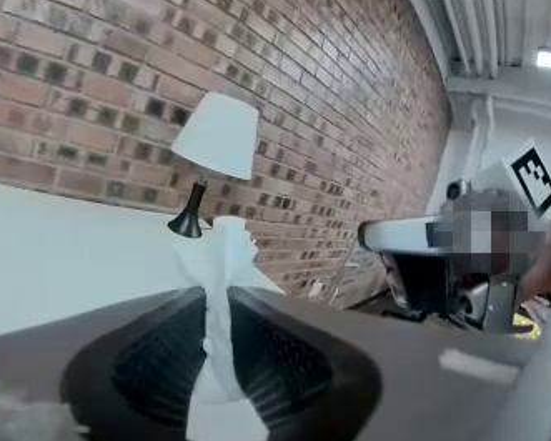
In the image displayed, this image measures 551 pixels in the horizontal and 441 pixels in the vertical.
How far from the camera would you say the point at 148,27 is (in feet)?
1.443

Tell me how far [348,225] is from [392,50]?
1.069 m

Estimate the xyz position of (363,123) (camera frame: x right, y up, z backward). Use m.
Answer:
(0.484, 0.487, -1.286)

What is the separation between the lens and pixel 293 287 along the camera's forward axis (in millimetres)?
1424

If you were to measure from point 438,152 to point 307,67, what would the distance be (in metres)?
2.554

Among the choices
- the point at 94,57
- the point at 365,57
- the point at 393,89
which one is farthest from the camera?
the point at 393,89

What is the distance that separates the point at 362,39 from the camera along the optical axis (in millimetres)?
1033

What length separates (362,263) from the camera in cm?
205.1

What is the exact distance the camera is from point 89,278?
1.033 ft

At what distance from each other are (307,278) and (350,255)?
1.500ft

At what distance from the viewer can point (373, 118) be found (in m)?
1.346

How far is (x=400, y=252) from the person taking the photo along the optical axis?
0.210m

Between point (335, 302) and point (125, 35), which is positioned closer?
point (125, 35)

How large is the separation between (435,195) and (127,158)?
11.350ft

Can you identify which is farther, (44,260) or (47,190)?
(47,190)

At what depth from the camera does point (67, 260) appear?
0.316 metres

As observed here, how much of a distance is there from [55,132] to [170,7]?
0.438m

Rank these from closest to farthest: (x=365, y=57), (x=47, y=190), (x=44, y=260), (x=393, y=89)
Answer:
(x=44, y=260)
(x=47, y=190)
(x=365, y=57)
(x=393, y=89)

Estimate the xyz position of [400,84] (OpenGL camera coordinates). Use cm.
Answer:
(84.9, 82.2, -146.4)

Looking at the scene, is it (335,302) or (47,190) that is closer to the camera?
(47,190)

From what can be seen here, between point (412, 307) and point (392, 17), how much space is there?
164.0 cm

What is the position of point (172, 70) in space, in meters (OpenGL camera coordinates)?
(-0.255, 0.387, -0.534)

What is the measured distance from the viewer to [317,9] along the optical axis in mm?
780
